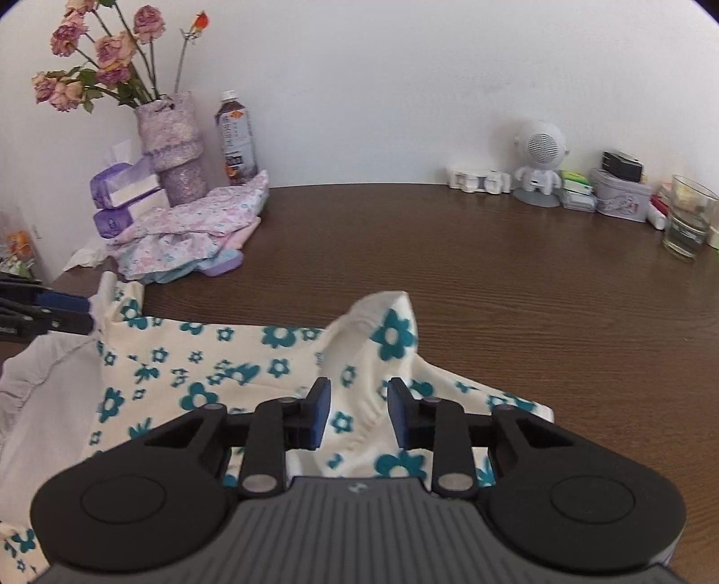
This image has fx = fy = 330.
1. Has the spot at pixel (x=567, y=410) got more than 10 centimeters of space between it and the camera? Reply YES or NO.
YES
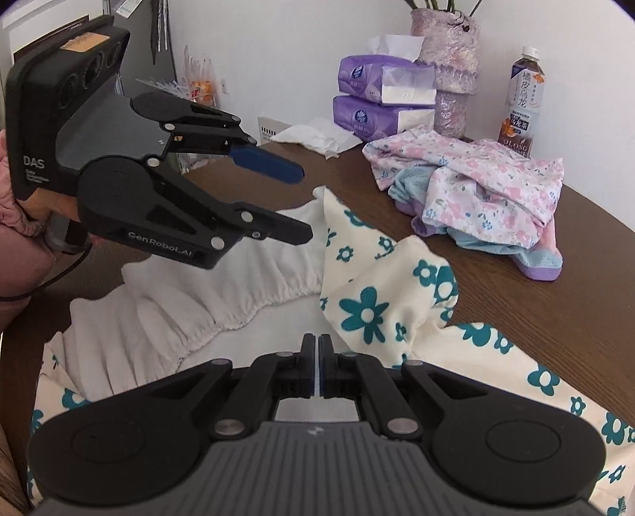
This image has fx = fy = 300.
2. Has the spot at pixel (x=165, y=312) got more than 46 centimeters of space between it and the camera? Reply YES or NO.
NO
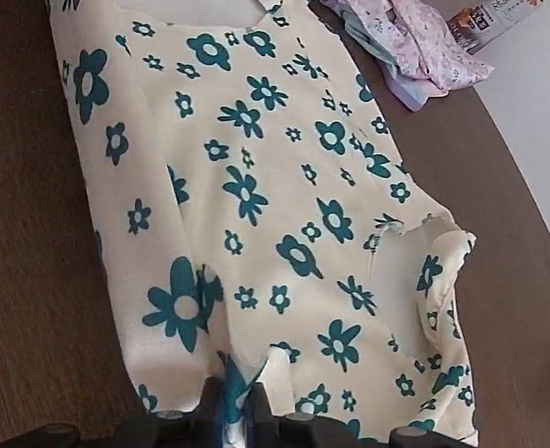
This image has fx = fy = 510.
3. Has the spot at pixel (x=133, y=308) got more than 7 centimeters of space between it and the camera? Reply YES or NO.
YES
